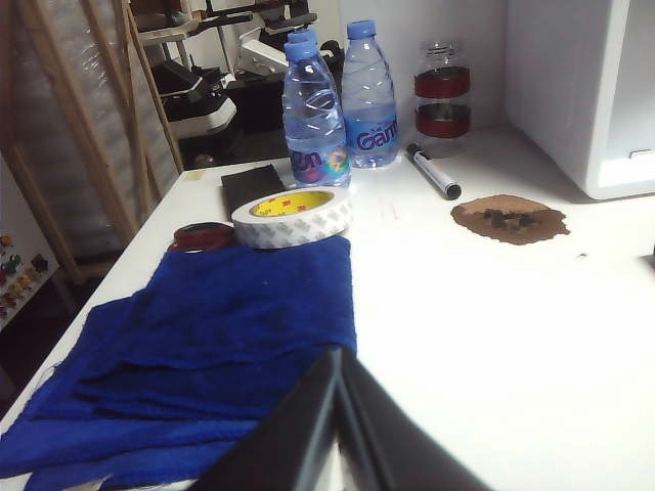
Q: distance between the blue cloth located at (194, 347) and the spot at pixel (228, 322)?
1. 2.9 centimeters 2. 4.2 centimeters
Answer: 1. 2.9 centimeters
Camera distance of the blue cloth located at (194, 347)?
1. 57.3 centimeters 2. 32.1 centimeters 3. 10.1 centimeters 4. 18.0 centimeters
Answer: 2. 32.1 centimeters
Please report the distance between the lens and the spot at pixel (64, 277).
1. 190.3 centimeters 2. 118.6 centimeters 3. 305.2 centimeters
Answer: 1. 190.3 centimeters
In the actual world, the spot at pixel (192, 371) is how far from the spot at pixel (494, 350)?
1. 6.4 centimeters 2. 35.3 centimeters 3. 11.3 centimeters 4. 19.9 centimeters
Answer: 4. 19.9 centimeters
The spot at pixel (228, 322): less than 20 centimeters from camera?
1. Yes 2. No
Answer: 2. No
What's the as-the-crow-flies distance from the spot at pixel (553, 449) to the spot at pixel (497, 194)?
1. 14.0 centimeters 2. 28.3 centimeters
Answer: 2. 28.3 centimeters
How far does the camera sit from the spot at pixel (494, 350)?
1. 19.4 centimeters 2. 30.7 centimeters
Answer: 2. 30.7 centimeters
